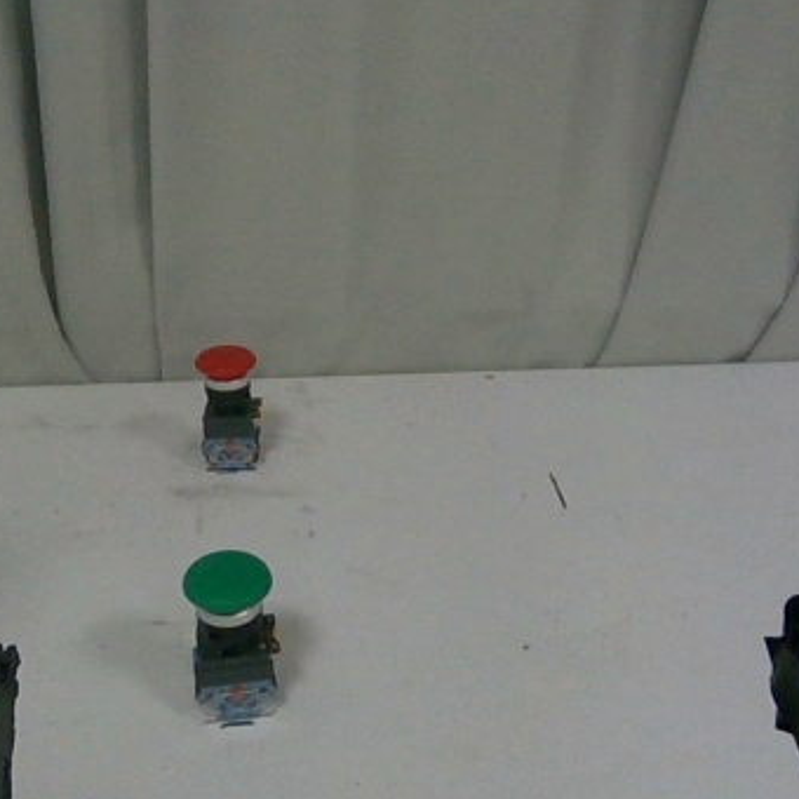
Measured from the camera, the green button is 39.2 centimetres away.
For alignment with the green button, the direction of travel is left.
